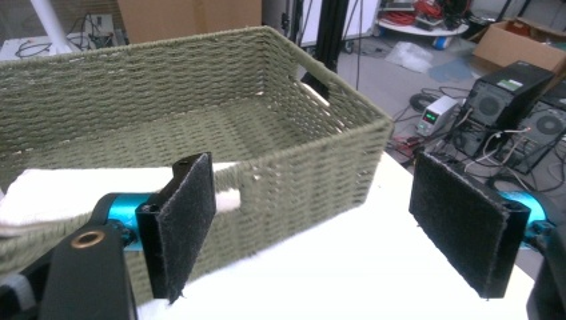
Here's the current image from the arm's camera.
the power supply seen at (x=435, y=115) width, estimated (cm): 12.9
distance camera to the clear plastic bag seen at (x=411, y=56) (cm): 224.3
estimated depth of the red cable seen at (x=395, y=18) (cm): 250.3
